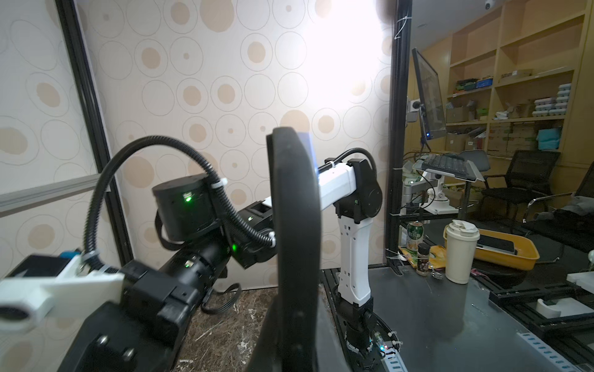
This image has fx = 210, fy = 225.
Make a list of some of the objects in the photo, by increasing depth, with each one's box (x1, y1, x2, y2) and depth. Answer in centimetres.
1. black monitor: [412, 48, 446, 143]; 60.2 cm
2. white travel cup: [444, 219, 480, 284]; 68.2 cm
3. black keyboard: [421, 154, 470, 179]; 71.7 cm
4. small dark bottle: [416, 243, 430, 276]; 78.1 cm
5. green can: [407, 221, 424, 251]; 92.1 cm
6. yellow plastic tray: [443, 229, 540, 271]; 94.4 cm

